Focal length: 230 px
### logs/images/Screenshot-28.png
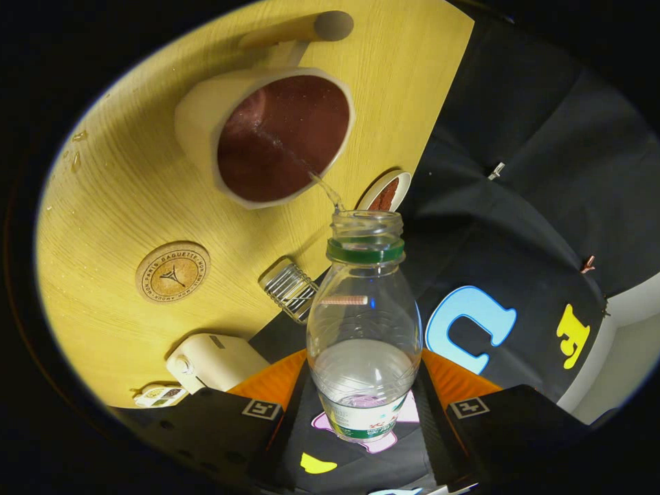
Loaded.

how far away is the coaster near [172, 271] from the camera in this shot 0.216 m
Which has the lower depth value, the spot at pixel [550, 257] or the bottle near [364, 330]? the bottle near [364, 330]
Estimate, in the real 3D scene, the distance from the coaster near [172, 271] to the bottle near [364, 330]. 0.236 m
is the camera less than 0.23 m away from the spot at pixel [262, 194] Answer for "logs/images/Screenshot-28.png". yes
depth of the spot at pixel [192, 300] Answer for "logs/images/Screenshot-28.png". 0.272 m
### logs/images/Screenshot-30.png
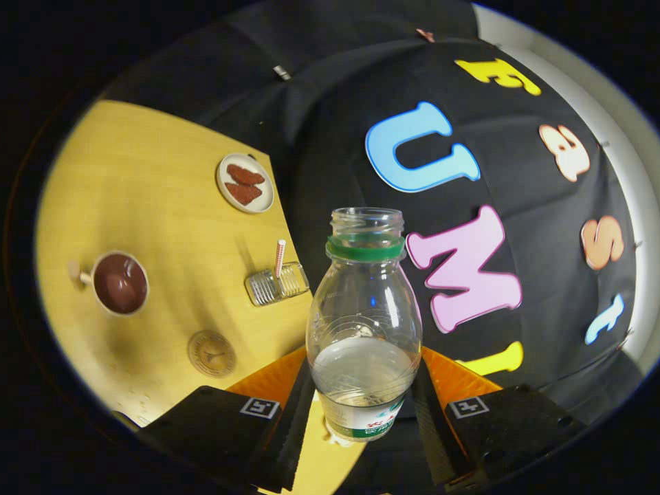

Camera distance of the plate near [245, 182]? 0.598 m
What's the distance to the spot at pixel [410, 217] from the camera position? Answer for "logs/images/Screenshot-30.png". 0.612 m
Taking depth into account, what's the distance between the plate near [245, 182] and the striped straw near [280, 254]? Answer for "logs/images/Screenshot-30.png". 0.346 m
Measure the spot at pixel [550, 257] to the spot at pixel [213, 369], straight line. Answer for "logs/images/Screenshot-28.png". 1.279 m
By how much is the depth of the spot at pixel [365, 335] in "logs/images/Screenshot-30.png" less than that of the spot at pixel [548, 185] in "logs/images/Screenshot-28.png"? 0.479 m
